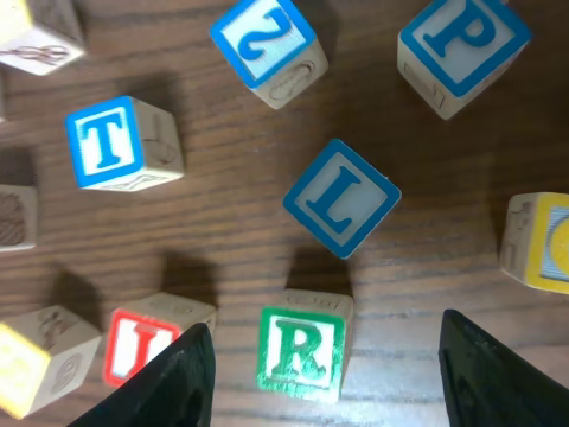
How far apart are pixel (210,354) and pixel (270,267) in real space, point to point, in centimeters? Straight line: 7.0 cm.
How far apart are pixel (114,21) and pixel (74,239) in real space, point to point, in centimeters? Straight line: 10.6 cm.
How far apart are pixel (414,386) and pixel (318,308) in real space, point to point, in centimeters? Straight line: 5.5 cm.
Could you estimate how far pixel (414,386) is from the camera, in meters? Pixel (414,386) sits about 0.150 m away.
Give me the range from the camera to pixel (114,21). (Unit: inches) 7.4 in.
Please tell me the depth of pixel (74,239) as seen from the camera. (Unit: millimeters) Somewhere near 194 mm.
